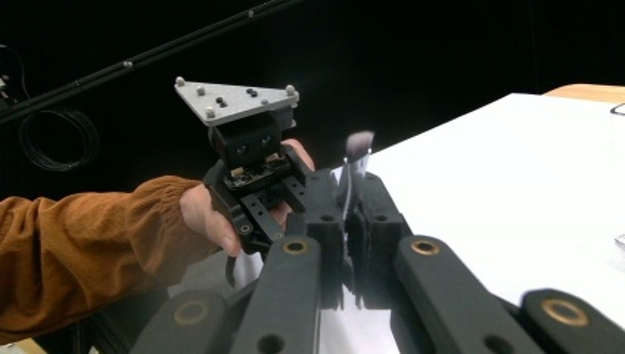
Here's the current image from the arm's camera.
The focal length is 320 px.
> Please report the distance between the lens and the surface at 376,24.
Roughly 36.5 in from the viewpoint.
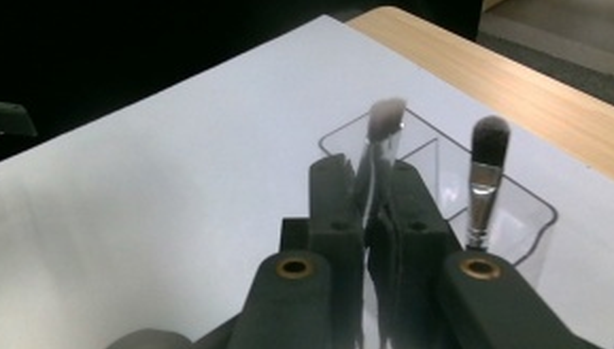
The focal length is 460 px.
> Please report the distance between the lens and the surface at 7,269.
Roughly 15.7 in from the viewpoint.
